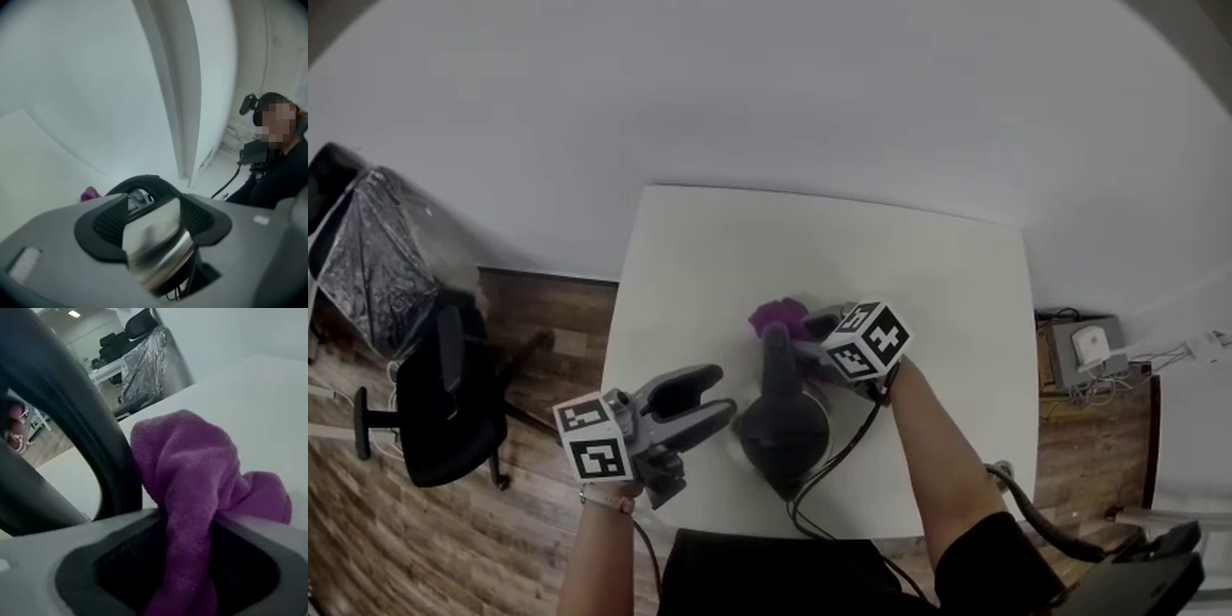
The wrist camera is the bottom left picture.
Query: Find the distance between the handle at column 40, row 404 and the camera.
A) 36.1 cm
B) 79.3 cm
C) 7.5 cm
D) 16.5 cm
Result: C
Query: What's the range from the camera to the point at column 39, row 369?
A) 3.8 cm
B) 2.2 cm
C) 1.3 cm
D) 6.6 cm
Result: D
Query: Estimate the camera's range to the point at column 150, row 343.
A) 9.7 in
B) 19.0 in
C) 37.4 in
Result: C
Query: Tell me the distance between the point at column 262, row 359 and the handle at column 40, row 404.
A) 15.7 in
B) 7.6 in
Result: A
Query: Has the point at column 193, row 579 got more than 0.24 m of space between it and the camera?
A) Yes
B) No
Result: B
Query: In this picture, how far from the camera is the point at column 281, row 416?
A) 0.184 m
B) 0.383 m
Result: A
